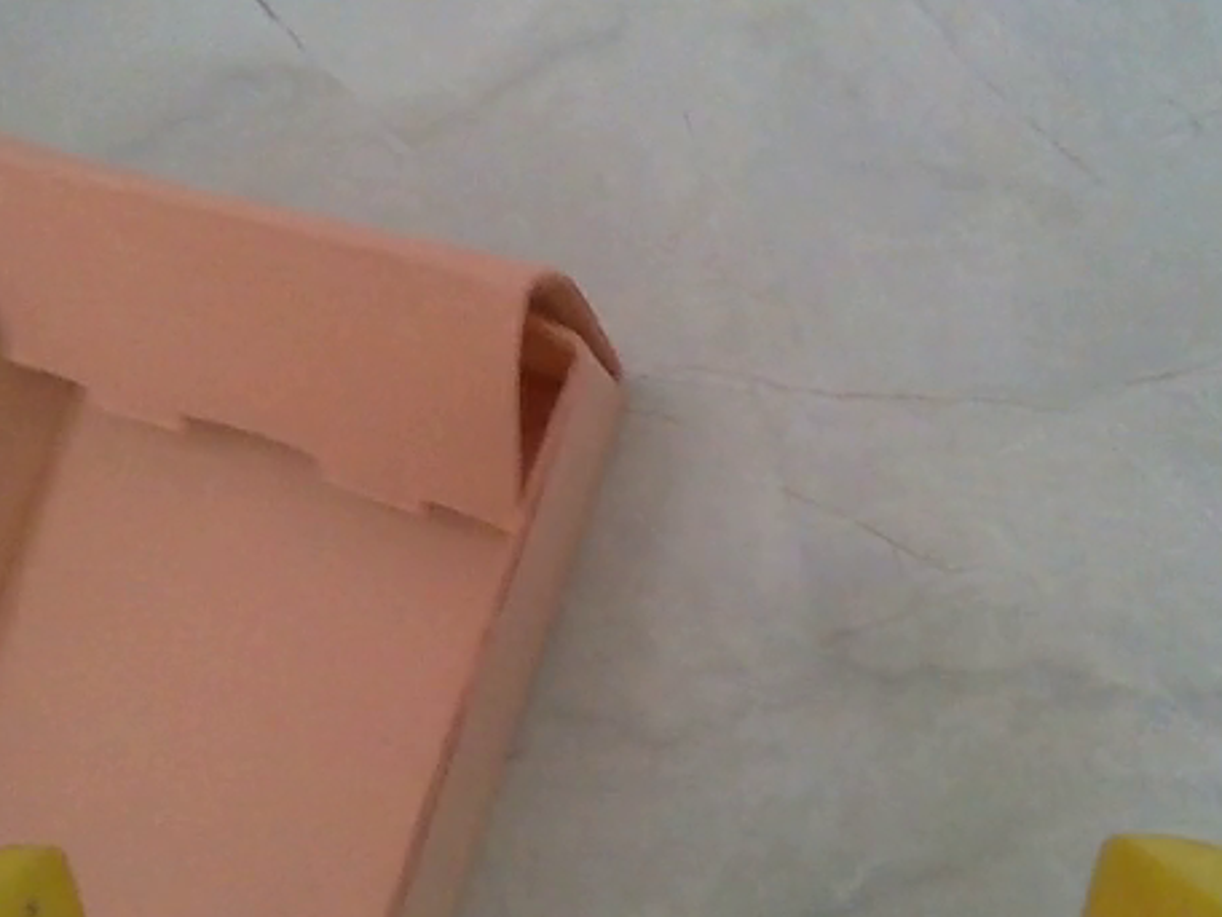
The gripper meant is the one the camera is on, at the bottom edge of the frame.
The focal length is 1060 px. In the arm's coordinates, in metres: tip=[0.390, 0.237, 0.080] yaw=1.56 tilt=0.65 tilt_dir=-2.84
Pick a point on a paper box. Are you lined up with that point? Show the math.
Paper box: pixel (229, 658)
Where the gripper would land if it went straight down: (683, 802)
Offset right in the image ≈ -0.077 m
Offset up in the image ≈ 0.022 m
Image right, in the arm's axes = (cos(yaw), sin(yaw)) = (cos(1.56), sin(1.56)) = (0.011, 1.000)
Image up, in the arm's axes = (-sin(yaw), cos(yaw)) = (-1.000, 0.011)
Move = offset right × image right + offset up × image up = -0.077 × (0.011, 1.000) + 0.022 × (-1.000, 0.011) = (-0.023, -0.077) m
Target = tip + move = (0.390, 0.237) + (-0.023, -0.077) = (0.367, 0.160) m
Distance to move = √((-0.023)² + (-0.077)²) = 0.080 m
Lined up (within 0.02 m)? 0.080 ≥ 0.02, so no
